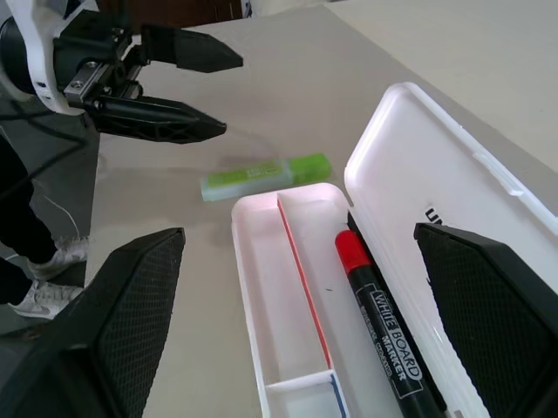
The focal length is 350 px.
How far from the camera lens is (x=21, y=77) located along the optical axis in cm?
20.5

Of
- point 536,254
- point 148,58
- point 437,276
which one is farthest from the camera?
point 148,58

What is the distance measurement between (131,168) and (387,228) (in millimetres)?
234

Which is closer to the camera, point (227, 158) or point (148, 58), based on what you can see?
point (148, 58)

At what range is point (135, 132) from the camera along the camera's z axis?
0.208 m

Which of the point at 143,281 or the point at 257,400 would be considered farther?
the point at 257,400

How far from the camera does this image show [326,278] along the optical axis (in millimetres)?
230

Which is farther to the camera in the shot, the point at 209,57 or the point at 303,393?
the point at 209,57

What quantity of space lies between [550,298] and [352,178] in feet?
0.606

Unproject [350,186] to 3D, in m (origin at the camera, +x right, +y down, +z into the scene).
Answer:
(0.054, -0.015, 0.243)

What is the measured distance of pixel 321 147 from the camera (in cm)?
33.0

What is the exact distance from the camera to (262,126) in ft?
1.173

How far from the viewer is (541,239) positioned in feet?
0.429

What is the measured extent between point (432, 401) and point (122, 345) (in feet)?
0.529

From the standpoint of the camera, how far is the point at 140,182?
306 millimetres

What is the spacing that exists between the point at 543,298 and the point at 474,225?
108mm

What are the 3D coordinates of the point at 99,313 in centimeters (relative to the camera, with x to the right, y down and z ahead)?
(-3.0, 1.8, 5.9)

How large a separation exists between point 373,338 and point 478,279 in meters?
0.133

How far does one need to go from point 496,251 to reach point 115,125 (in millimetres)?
204

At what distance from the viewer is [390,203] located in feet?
0.699

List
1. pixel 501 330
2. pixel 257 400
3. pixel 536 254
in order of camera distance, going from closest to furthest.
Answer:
pixel 501 330
pixel 536 254
pixel 257 400

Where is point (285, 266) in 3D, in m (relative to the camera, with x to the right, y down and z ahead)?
(0.008, 0.041, 0.240)

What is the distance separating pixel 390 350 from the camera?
18.1cm
